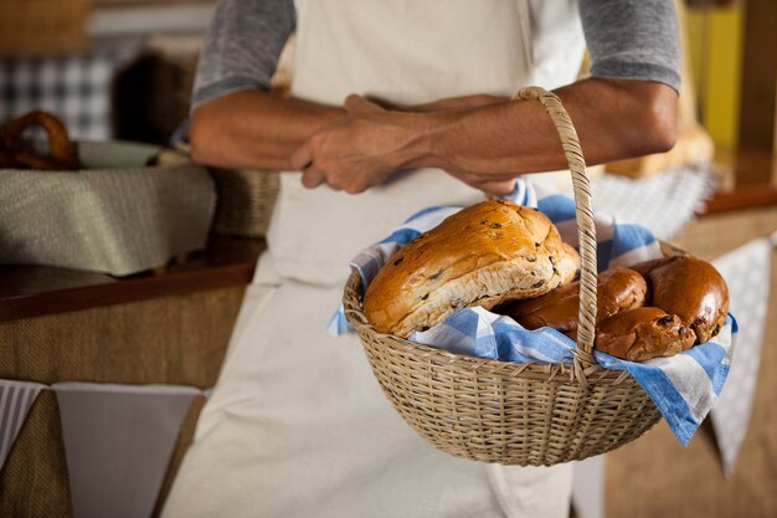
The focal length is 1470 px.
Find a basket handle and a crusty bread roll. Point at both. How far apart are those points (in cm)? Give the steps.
Basket handle: at (581, 221), depth ≈ 138.6 cm
Crusty bread roll: at (468, 267), depth ≈ 142.8 cm
Offset across the image ≈ 11.3 cm
Depth offset = 142.8 − 138.6 = 4.2 cm
Straight-line distance = √(offset across the image² + depth offset²) = √(11.3² + 4.2²) = 12.1 cm
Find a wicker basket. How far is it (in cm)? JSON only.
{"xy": [515, 389], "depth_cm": 139.9}
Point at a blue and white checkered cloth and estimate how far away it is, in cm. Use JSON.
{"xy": [545, 344], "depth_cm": 140.6}
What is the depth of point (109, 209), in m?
1.842
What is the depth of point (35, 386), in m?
1.811
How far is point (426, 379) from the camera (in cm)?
143.1
